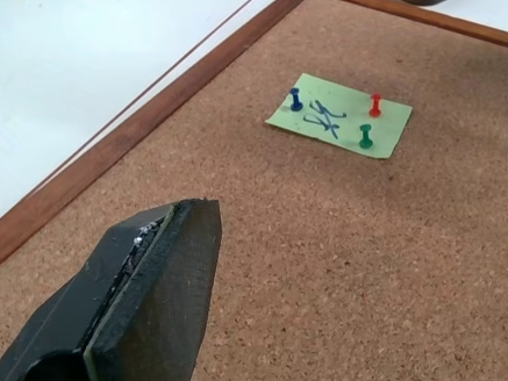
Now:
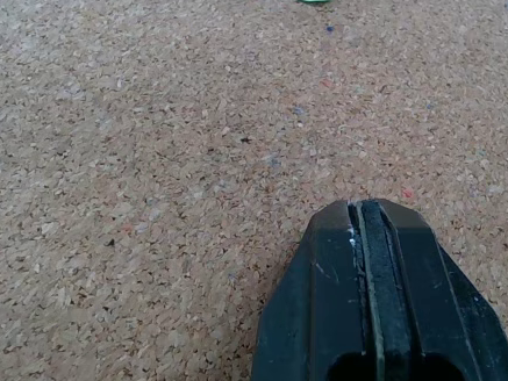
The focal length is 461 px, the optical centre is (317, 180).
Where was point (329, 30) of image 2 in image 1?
[390, 179]
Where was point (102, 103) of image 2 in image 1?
[263, 242]
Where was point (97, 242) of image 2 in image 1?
[276, 329]
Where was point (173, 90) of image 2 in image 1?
[301, 230]
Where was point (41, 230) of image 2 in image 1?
[247, 322]
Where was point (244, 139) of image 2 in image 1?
[346, 263]
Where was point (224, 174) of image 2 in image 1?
[338, 286]
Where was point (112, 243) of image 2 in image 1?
[284, 329]
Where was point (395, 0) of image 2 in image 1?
[433, 150]
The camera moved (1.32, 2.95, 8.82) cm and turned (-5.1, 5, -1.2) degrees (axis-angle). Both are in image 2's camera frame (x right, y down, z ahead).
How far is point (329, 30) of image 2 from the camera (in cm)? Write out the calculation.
Same point in image 1: (390, 179)
Lens distortion: small
Corrected for the turn = (390, 179) rotated by (5.1, -5, 1.2) degrees = (350, 139)
Disparity in y = 139 - 30 = 109 px
Pixels from centre = 139 - 180 = -41 px
Depth = (focal length · move down - pixels from centre · move ahead) / disparity = (461 · 2.95 - (-41) · 8.82) / 109 = (1359.95 - (-361.62)) / 109 = 1721.57 / 109 = 15.8 cm
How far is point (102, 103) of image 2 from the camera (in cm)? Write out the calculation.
Same point in image 1: (263, 242)
Lens distortion: small
Corrected for the turn = (263, 242) rotated by (5.1, -5, 1.2) degrees = (221, 200)
Disparity in x = 221 - 102 = 119 px
Pixels from centre = 221 - 317 = -96 px
Depth = (focal length · move right - pixels from centre · move ahead) / disparity = (461 · 1.32 - (-96) · 8.82) / 119 = (608.52 - (-846.72)) / 119 = 1455.24 / 119 = 12.2 cm
